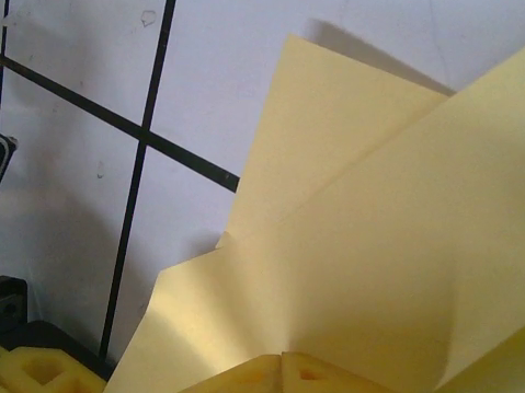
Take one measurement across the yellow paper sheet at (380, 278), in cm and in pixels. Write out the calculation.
True size ≈ 3.8 cm
Endpoints: (324, 188), (445, 382)
Size in pixels = √((445 - 324)² + (382 - 188)²) = 229 px
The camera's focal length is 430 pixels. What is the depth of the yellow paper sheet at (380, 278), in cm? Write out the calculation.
Depth = focal length × true size / size in pixels = 430 × 3.8 / 229 = 7.1 cm
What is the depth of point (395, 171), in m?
0.071
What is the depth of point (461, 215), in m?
0.065
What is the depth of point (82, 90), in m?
0.139
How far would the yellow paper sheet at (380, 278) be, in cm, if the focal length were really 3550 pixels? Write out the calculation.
Depth = focal length × true size / size in pixels = 3550 × 3.8 / 229 = 58.9 cm
